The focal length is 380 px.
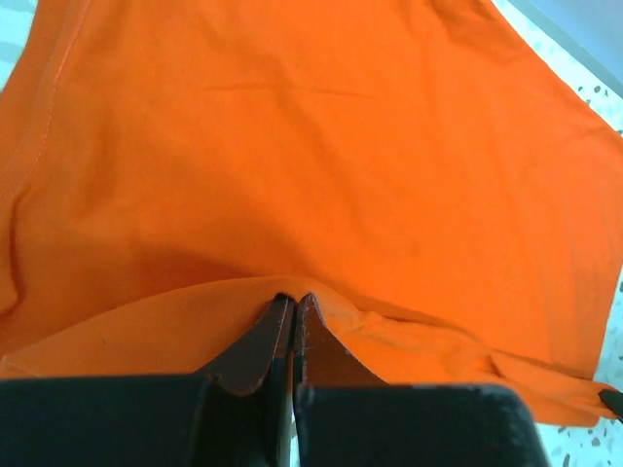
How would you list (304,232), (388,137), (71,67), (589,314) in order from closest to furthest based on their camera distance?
(71,67) < (304,232) < (388,137) < (589,314)

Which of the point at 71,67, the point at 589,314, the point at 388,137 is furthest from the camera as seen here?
the point at 589,314

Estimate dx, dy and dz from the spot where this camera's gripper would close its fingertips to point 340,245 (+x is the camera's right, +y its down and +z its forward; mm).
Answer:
(25, -18, 138)

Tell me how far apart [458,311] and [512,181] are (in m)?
0.139

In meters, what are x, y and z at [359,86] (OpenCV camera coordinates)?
(0.032, -0.113, 0.285)

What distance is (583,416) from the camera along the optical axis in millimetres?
418

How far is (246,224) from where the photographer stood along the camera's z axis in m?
0.252

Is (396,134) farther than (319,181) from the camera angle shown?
Yes

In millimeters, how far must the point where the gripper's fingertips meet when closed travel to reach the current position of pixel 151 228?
119

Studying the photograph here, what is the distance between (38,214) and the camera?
195 mm

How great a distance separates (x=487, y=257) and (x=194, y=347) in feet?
0.965

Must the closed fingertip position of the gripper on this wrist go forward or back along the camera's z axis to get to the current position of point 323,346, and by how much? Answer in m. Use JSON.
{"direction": "back", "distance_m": 0.058}

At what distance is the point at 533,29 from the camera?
36.8cm

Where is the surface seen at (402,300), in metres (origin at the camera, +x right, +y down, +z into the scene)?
(0.071, 0.053, 0.317)

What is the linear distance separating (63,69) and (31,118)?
0.030m

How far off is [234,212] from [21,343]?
5.26 inches

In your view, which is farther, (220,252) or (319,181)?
(319,181)

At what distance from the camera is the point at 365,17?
28.3 cm

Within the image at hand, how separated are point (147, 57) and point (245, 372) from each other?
21.0cm

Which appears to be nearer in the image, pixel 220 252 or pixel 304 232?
pixel 220 252

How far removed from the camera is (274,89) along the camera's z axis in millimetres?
255

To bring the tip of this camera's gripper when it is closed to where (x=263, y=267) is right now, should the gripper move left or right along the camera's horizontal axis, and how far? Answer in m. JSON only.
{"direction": "left", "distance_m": 0.029}

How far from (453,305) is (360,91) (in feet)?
0.667

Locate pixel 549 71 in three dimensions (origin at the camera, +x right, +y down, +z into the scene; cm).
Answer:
(23.5, -16.8, 38.0)

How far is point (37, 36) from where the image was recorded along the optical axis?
19.3cm

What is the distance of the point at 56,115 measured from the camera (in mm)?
196

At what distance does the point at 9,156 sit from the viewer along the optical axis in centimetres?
18.9
